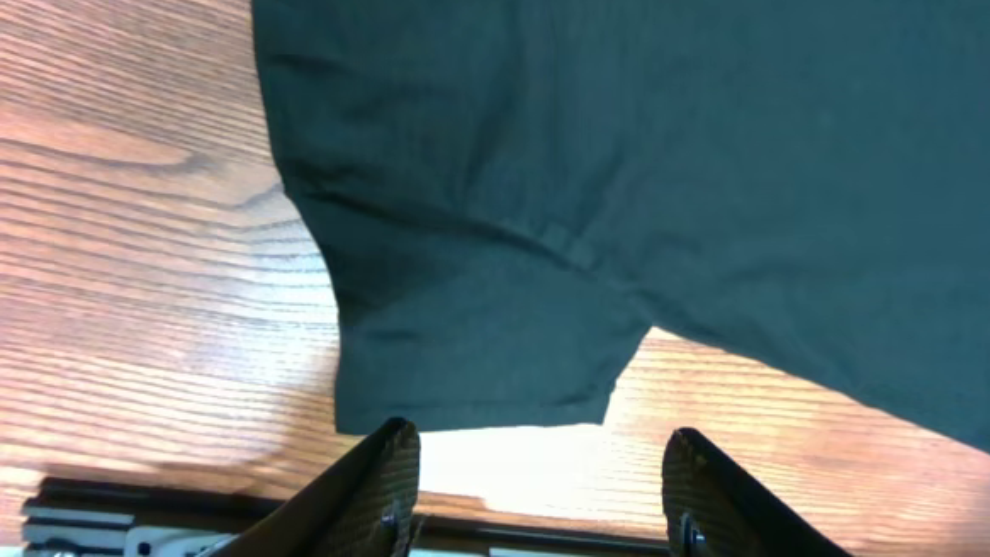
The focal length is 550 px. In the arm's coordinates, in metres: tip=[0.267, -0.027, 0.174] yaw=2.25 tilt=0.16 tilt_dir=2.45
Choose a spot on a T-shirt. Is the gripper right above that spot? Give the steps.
T-shirt: pixel (734, 143)
Where the gripper would land: (485, 165)
Offset right in the image ≈ 0.124 m
Offset up in the image ≈ 0.008 m
Image right, in the arm's axes = (cos(yaw), sin(yaw)) = (cos(2.25), sin(2.25)) = (-0.628, 0.778)
Image up, in the arm's axes = (-sin(yaw), cos(yaw)) = (-0.778, -0.628)
Move = offset right · image right + offset up · image up = 0.124 · (-0.628, 0.778) + 0.008 · (-0.778, -0.628) = (-0.084, 0.091) m
Goal = tip + move = (0.267, -0.027) + (-0.084, 0.091) = (0.183, 0.064) m
Length of the move = √((-0.084)² + 0.091²) = 0.124 m
Lined up (within 0.02 m)? 0.124 ≥ 0.02, so no
